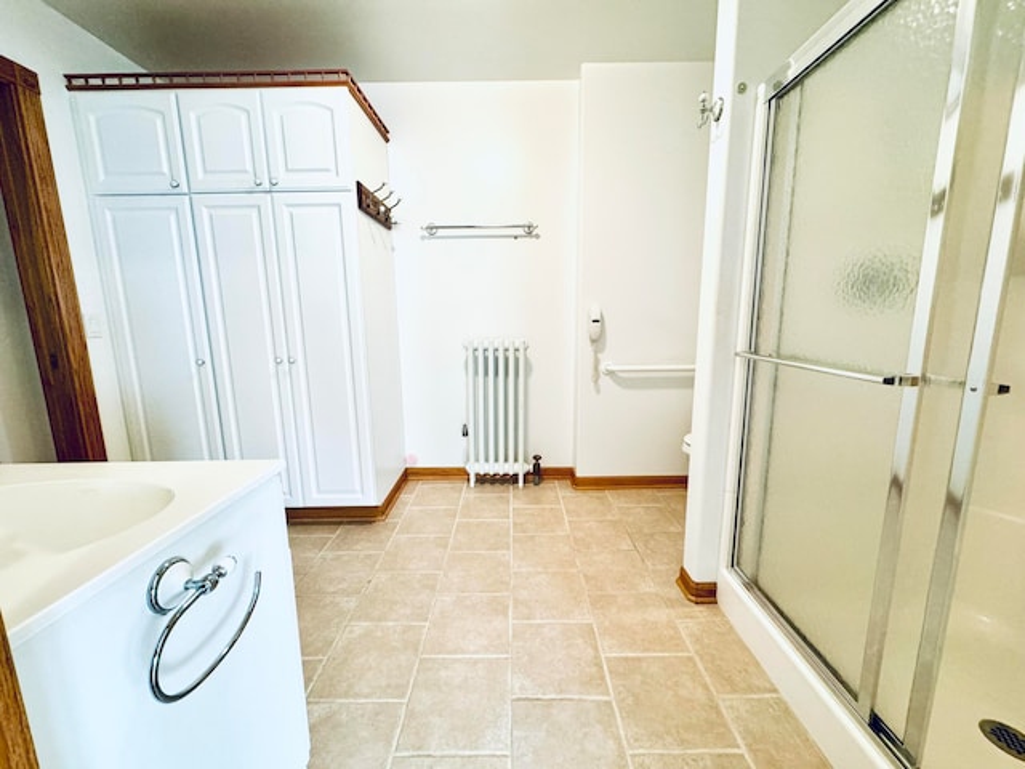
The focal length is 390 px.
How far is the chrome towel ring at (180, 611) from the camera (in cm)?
56.2
